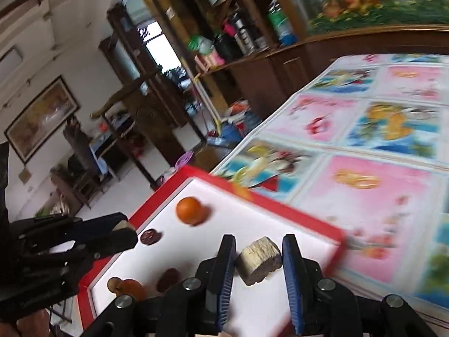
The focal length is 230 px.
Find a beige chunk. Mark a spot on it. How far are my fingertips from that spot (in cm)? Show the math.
Where the fingertips would meet: at (259, 247), depth ≈ 12.9 cm
Beige chunk: at (260, 258), depth ≈ 11.0 cm
Forward = object depth − fingertip depth = 11.0 − 12.9 = -1.9 cm
Right of the fingertips ≈ 0.1 cm
Down from the fingertips ≈ 0.0 cm
Straight-line distance = √(forward² + right² + down²) = √((-1.9)² + 0.1² + 0.0²) = 1.9 cm
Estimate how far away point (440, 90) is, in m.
0.265
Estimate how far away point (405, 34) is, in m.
0.750
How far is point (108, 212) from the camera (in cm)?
244.9
